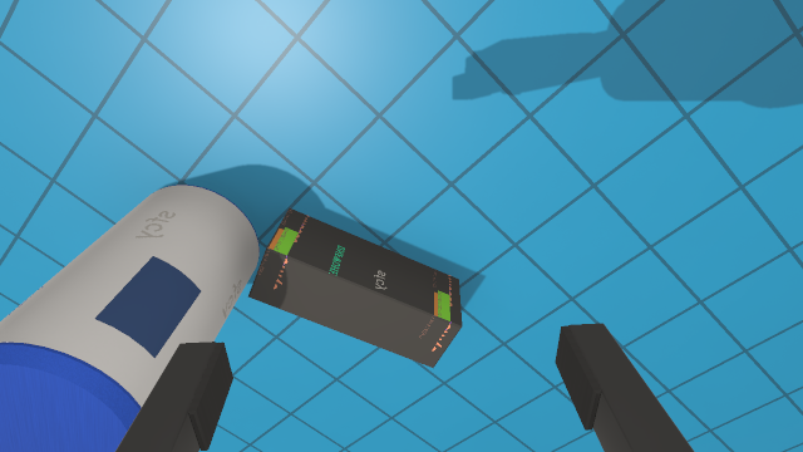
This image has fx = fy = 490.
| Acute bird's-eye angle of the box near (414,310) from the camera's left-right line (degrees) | 25 |
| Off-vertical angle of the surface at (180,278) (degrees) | 0 |
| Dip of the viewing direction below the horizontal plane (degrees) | 60 |
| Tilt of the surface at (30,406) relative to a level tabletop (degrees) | 0 |
